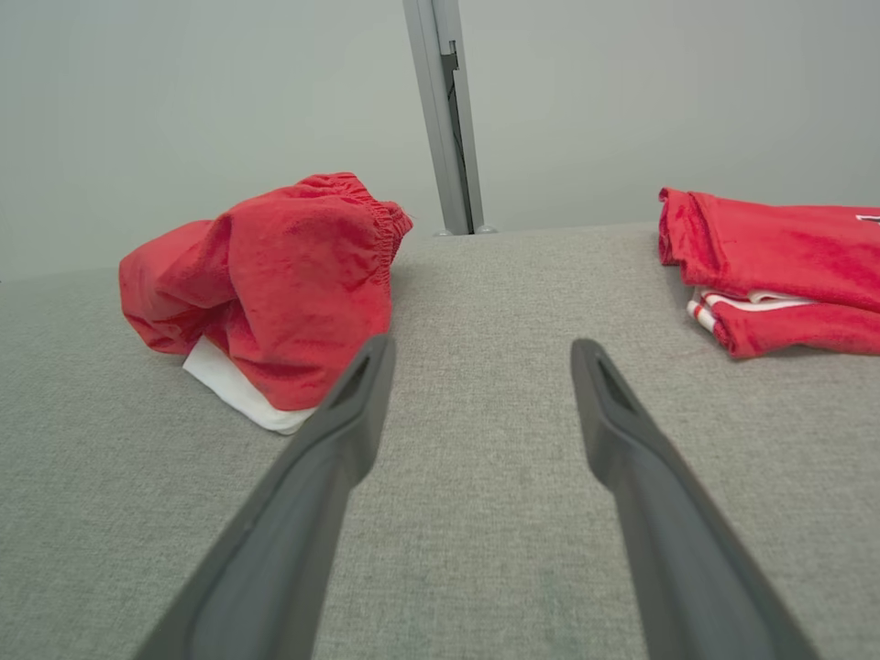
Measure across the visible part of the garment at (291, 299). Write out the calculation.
True size ≈ 15.3 cm
Edges: (160, 351), (392, 259)
Apparent size = √((392 - 160)² + (351 - 259)²) = 250 px
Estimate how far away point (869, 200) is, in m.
0.629
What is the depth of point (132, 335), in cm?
32.3
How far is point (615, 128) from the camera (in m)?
0.612
